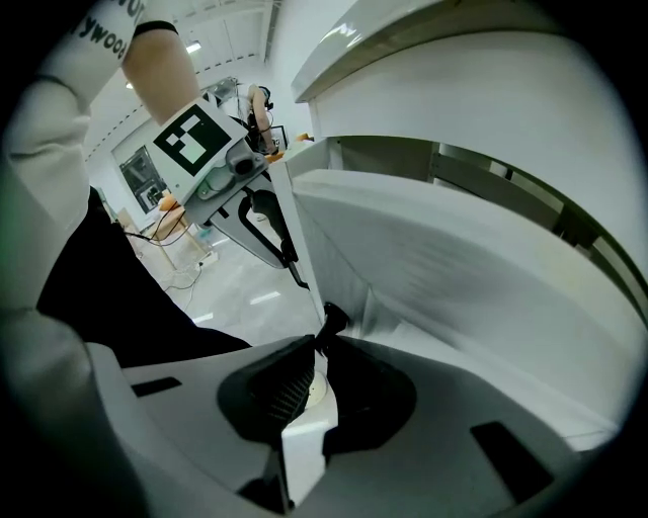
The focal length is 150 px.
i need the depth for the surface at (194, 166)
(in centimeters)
10 centimeters.
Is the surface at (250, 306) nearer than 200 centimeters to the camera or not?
Yes.
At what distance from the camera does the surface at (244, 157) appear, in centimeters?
11 centimeters.
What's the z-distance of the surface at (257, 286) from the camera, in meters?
0.89 meters.
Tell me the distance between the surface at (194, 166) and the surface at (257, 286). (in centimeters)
89 centimeters.
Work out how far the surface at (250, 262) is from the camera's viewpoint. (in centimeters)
107 centimeters.
